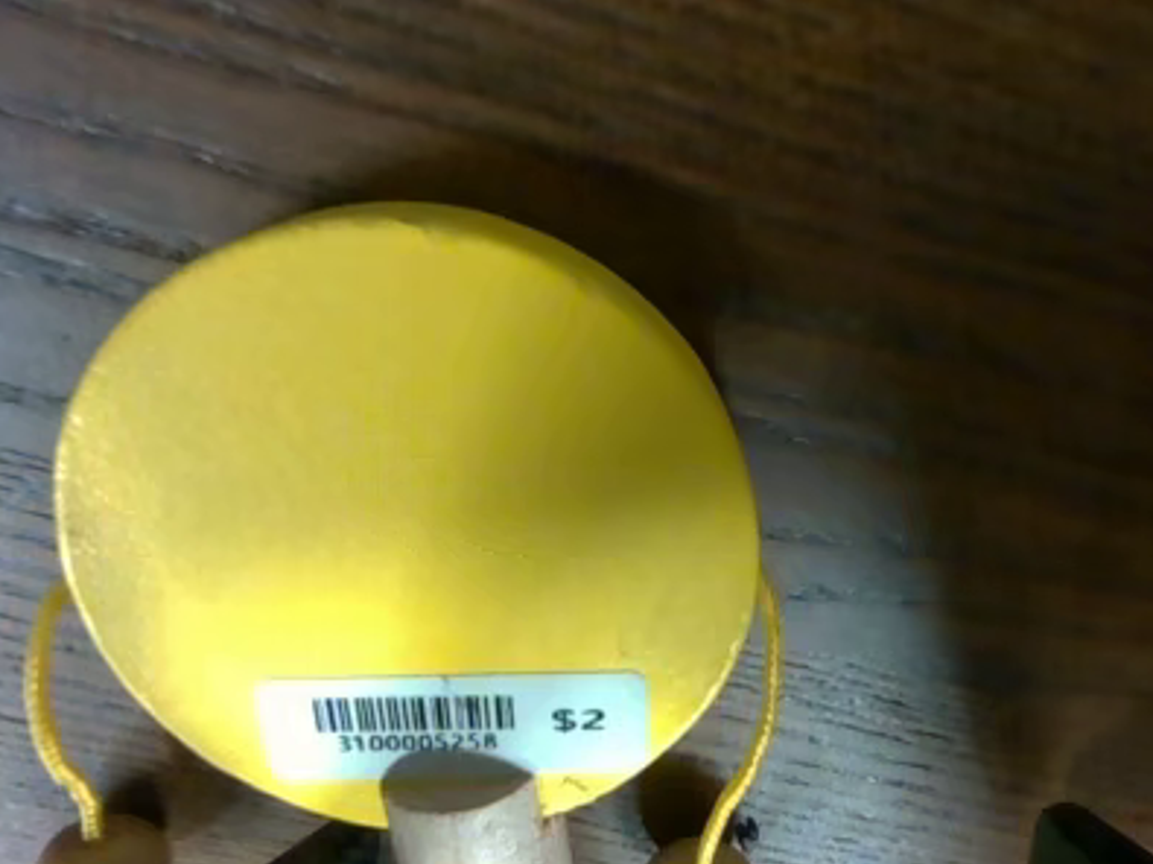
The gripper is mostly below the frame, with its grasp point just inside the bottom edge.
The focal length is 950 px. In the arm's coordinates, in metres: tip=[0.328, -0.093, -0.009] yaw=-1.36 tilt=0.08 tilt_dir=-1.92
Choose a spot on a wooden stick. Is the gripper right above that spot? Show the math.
Wooden stick: at (486, 856)
Going straight down, the gripper lands at: (708, 859)
Gap right in the picture: about -0.018 m
Gap up in the picture: about 0.016 m
Picture right, in the arm's axes = (cos(yaw), sin(yaw)) = (cos(-1.36), sin(-1.36)) = (0.209, -0.978)
Picture up, in the arm's axes = (-sin(yaw), cos(yaw)) = (0.978, 0.209)
Move = gap right * picture right + gap up * picture up = -0.018 * (0.209, -0.978) + 0.016 * (0.978, 0.209) = (0.012, 0.021) m
Goal = tip + move = (0.328, -0.093) + (0.012, 0.021) = (0.340, -0.072) m
Length of the move = sqrt(0.012^2 + 0.021^2) = 0.024 m
Lined up (within 0.02 m)? 0.024 >= 0.02, so no
